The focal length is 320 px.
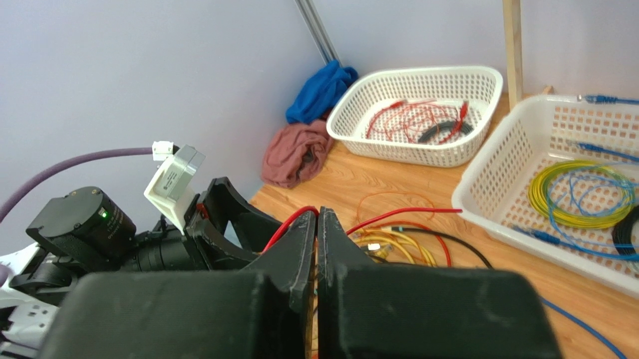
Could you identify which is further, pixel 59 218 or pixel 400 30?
pixel 400 30

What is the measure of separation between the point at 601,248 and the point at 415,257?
251 mm

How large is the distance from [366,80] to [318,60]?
20.0 centimetres

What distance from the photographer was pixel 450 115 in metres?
0.716

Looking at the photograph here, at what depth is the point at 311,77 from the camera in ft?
2.985

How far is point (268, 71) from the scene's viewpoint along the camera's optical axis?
85.9 cm

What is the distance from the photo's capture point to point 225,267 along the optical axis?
0.291 metres

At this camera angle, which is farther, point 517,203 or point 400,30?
point 400,30

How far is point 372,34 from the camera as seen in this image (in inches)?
32.13

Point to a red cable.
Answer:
[288,223]

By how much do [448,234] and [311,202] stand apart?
31.5 centimetres

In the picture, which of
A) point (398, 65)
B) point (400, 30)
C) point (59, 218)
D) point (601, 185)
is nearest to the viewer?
point (59, 218)

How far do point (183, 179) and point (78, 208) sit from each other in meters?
0.094

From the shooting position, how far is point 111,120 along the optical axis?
65.7cm

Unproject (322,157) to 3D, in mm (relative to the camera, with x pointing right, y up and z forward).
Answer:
(17, 53, 814)

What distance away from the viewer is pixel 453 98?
0.739 metres

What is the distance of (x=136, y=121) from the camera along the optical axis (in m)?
0.687

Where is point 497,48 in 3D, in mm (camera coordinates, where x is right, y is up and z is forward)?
(364, 261, 638)
